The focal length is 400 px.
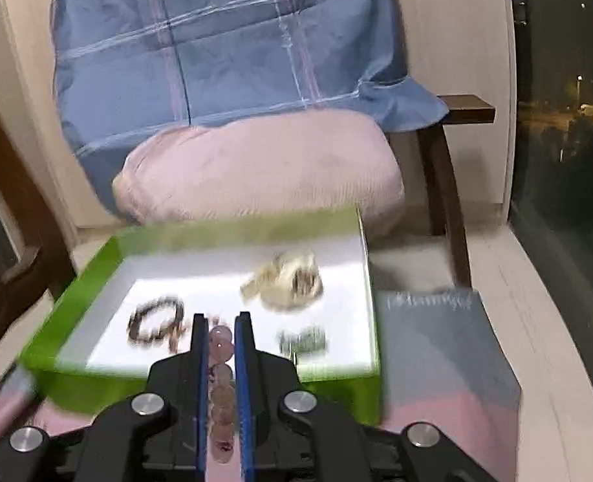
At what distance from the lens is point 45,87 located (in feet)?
3.487

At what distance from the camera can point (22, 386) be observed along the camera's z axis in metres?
0.281

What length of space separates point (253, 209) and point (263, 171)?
0.082m

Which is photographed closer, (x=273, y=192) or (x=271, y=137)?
(x=273, y=192)

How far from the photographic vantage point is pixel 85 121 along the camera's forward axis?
89.3cm

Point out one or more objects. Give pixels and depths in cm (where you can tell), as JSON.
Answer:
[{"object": "grey booklet", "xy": [443, 355], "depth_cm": 29.3}, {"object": "dark beaded bracelet", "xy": [156, 319]}, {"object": "pink cushion", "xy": [262, 174], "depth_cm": 47.4}, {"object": "pink bead bracelet", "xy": [220, 387]}]

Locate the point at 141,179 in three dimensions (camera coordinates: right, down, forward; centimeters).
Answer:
(-21.0, -8.4, 51.0)

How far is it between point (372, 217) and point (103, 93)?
2.768 feet

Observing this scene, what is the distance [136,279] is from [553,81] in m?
1.052

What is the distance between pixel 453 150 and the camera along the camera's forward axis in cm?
108.8

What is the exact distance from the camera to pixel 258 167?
49.5 centimetres

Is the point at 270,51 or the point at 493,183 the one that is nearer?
the point at 270,51

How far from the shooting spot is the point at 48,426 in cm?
27.1

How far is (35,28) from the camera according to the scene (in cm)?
94.8

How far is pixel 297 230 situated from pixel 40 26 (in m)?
1.182

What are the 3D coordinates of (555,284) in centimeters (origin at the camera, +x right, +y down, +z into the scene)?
(70.4, 12.0, 89.9)

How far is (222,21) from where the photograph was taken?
89.5 cm

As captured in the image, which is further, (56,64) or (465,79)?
(465,79)
